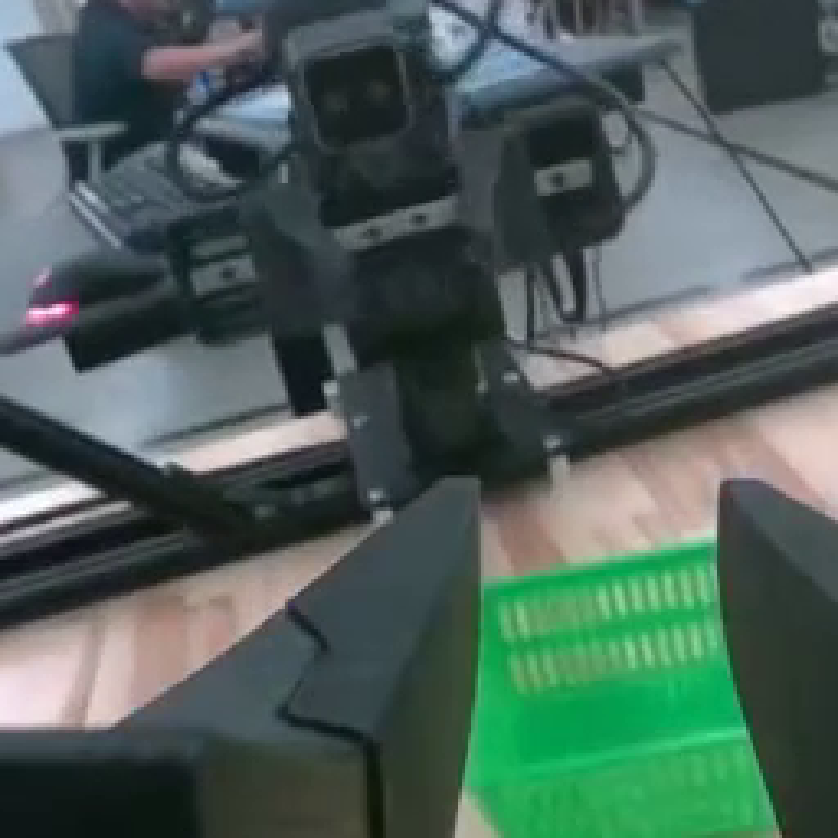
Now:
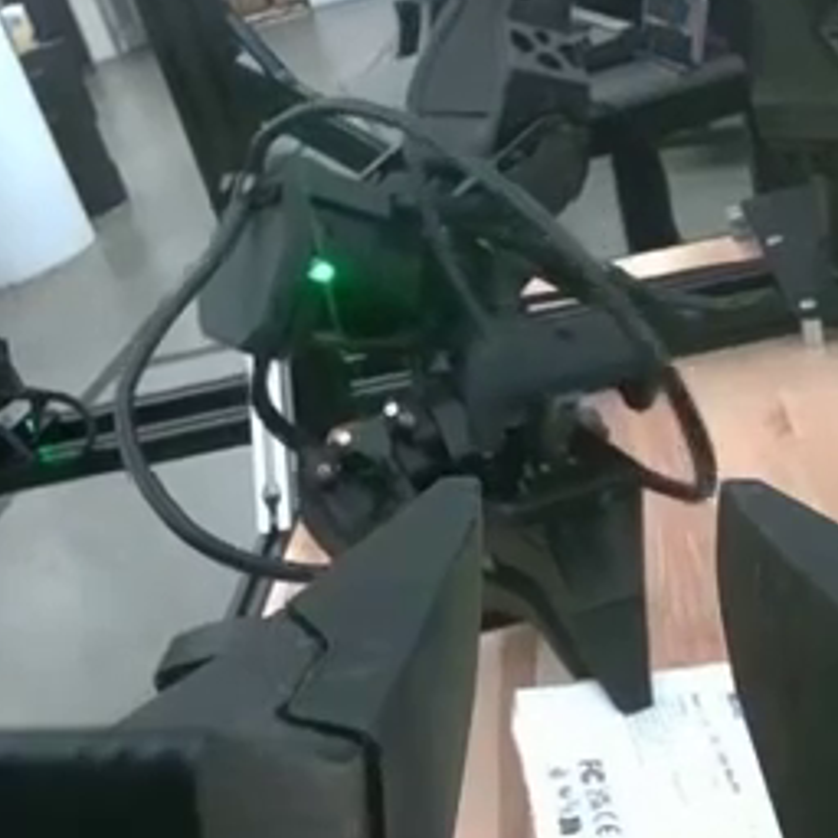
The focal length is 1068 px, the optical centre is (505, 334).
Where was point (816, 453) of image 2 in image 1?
hidden
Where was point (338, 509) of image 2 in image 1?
out of view
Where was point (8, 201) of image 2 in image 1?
out of view
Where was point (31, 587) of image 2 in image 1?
out of view
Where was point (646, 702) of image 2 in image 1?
out of view
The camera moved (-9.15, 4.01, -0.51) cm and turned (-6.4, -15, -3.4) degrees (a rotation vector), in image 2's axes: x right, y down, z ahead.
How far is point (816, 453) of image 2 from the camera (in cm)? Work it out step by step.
Match in image 1: hidden, so can't triangulate
Depth by eye ≈ 53.6 cm
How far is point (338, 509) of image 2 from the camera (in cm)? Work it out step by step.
Match in image 1: out of view, so can't triangulate
Depth by eye ≈ 37.5 cm
